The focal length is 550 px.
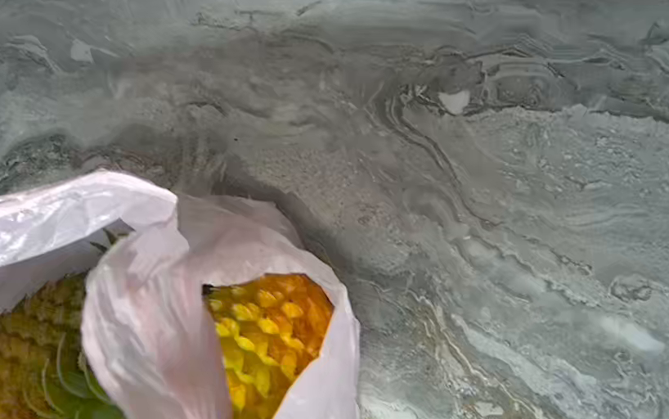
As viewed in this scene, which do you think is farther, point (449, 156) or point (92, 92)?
point (92, 92)

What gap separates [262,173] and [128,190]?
23.6cm

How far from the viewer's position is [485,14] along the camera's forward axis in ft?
1.563

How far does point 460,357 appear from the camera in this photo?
1.374ft

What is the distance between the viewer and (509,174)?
445 mm

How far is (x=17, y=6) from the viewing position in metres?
0.547

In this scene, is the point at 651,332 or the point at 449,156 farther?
the point at 449,156

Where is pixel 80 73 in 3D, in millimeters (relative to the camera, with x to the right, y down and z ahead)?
(-259, -131, 514)

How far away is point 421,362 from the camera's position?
42.1 centimetres

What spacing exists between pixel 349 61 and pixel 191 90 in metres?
0.144

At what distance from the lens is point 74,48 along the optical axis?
0.523 m

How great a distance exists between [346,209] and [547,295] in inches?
5.67

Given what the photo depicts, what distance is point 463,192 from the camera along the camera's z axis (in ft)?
1.461

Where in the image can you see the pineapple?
[270, 351]

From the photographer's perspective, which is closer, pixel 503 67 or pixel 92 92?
pixel 503 67

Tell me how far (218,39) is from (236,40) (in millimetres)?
18

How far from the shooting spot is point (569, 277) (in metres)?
0.424

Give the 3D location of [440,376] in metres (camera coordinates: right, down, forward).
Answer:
(0.067, 0.107, 0.417)
